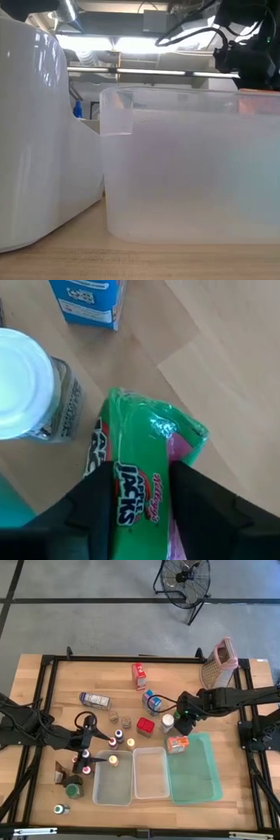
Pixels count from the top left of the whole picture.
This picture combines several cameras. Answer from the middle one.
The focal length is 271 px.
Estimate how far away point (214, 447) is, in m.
0.211
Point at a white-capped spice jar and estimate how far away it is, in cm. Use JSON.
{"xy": [0, 383], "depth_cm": 10.2}
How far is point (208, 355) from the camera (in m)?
0.214
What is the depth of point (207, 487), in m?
0.081
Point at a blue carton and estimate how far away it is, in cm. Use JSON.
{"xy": [91, 301], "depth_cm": 16.8}
